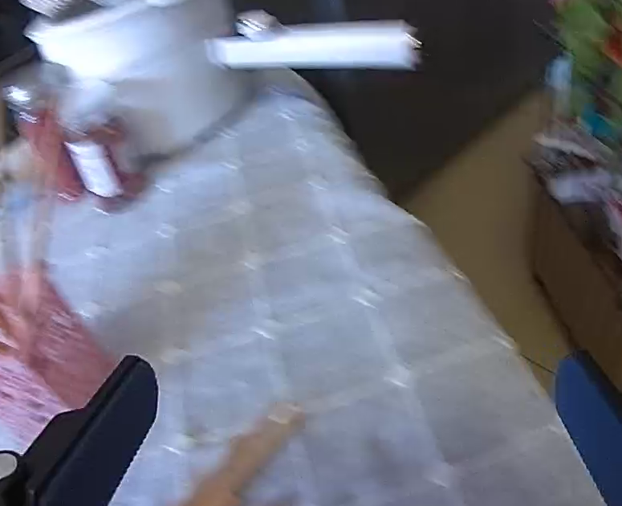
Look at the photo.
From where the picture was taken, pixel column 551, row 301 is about 636 millimetres away.
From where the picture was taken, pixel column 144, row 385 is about 103 millimetres away.
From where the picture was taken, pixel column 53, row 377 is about 256 millimetres away.
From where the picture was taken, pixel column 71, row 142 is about 422 millimetres away.
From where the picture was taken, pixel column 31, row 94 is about 421 millimetres away.
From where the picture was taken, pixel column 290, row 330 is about 333 millimetres away.
